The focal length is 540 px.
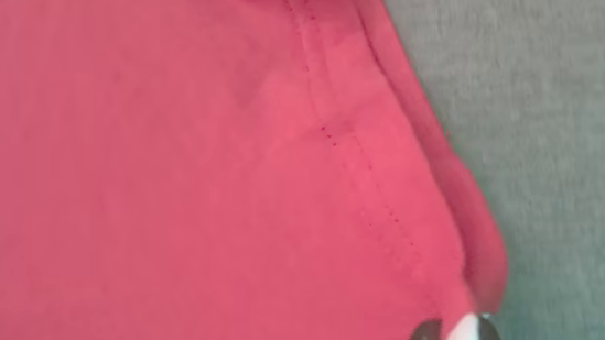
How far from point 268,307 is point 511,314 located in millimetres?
67

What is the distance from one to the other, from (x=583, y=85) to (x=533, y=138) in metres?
0.019

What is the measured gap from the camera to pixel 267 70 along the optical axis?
0.171m

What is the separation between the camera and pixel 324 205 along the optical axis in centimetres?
15.2

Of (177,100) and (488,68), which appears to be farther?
(177,100)

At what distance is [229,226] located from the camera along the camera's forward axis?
0.163 meters

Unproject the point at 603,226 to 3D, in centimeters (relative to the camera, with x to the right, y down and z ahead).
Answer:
(7.6, 1.2, 12.7)

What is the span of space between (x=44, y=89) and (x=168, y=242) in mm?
64

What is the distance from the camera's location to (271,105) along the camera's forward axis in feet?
0.549

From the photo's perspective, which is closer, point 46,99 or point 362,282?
point 362,282

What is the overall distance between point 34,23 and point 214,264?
9.8cm

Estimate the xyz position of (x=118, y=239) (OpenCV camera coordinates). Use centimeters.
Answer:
(-5.2, 2.1, 17.5)

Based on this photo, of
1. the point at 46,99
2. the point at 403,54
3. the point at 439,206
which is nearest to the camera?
the point at 439,206

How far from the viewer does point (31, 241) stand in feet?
0.606

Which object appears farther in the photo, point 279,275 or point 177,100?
point 177,100

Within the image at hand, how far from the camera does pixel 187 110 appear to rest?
0.578 feet

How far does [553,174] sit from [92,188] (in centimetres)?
13.3

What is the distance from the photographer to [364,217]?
147mm

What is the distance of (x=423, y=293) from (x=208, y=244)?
0.064 meters

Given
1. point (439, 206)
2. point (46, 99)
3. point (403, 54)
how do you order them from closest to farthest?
point (439, 206) < point (403, 54) < point (46, 99)

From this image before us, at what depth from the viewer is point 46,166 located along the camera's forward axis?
0.189 meters

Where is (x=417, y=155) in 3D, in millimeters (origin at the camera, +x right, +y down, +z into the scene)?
(29, -4, 143)

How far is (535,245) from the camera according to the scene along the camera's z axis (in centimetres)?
13.3
